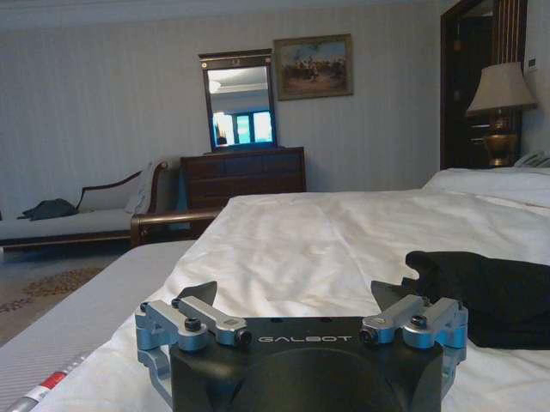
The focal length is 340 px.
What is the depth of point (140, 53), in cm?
346.0
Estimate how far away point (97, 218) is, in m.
3.049
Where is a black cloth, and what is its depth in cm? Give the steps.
Location: (48, 209)
Edge pixels: (22, 213), (72, 205)
Apparent size = √((72 − 22)² + (213 − 205)²) = 51 px
Physical size ≈ 48.9 cm
Depth = focal length × physical size ÷ apparent size = 340 × 48.9 ÷ 51 = 326.0 cm
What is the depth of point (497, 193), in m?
1.268
